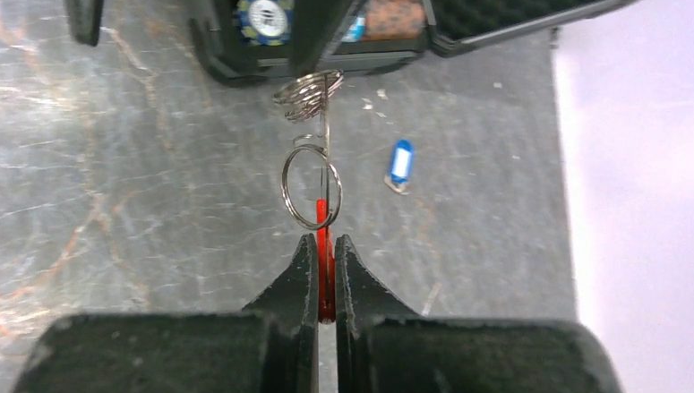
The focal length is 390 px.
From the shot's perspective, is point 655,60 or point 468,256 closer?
point 468,256

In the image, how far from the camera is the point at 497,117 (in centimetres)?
50.7

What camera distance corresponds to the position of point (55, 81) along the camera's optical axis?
0.790 feet

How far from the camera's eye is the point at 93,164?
9.80 inches

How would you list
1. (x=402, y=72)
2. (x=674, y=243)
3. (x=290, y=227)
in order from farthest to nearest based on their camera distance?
(x=674, y=243), (x=402, y=72), (x=290, y=227)

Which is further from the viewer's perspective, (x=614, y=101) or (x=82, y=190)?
(x=614, y=101)

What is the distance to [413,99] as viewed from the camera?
0.42m

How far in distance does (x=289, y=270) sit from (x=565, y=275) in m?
0.58

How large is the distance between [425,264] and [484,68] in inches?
10.58

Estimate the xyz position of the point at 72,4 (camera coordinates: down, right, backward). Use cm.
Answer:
(-4.6, -6.5, -8.9)

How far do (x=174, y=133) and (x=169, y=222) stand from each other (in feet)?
0.21

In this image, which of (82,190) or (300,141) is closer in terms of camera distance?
(82,190)

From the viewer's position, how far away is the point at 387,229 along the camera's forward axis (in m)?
0.39

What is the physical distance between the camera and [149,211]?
0.27 m

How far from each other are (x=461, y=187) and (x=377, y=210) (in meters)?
0.13

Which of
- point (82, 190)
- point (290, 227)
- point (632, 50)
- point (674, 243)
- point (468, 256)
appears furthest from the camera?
point (632, 50)

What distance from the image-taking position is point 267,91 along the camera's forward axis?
32.5 cm

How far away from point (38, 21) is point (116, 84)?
5.5 centimetres

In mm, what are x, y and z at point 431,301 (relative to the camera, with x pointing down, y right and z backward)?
(111, 89, -412)

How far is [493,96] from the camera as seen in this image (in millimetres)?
506

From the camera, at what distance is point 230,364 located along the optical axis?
3.1 centimetres

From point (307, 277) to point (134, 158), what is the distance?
0.22 meters

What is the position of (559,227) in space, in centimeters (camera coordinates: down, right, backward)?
(4.6, 30.8, -57.1)
